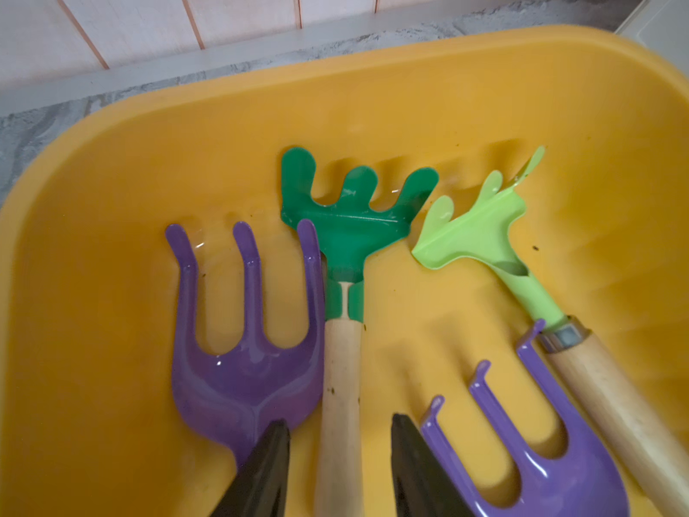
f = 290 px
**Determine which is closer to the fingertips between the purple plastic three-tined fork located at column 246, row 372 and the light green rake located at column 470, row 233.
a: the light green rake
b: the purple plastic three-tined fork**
b

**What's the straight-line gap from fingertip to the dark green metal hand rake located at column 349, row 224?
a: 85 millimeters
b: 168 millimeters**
a

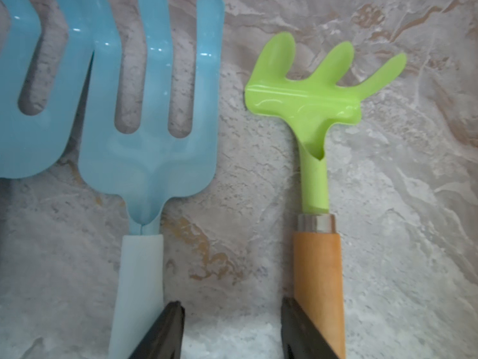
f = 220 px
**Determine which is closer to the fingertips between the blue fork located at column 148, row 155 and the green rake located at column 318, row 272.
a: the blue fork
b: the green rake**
b

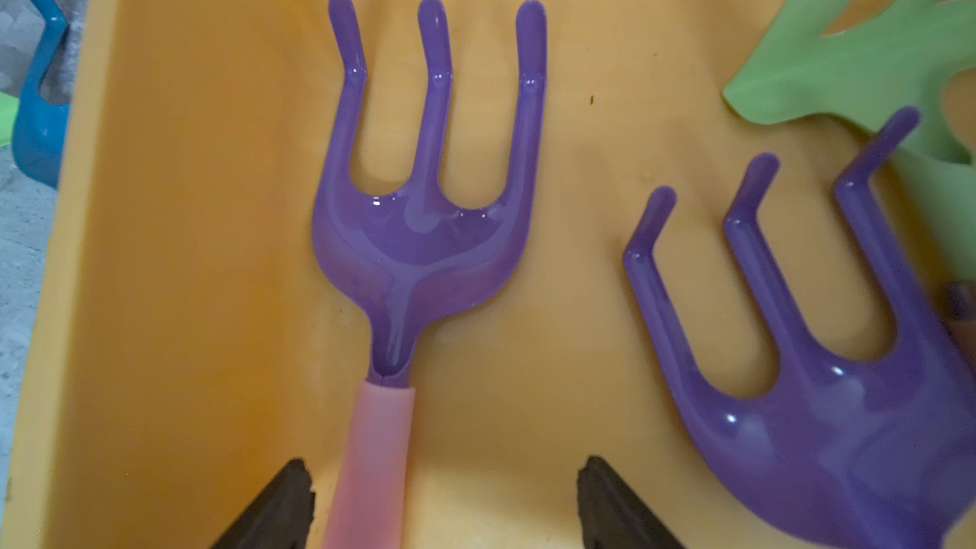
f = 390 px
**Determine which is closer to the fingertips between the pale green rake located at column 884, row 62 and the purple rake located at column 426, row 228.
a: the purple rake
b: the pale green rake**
a

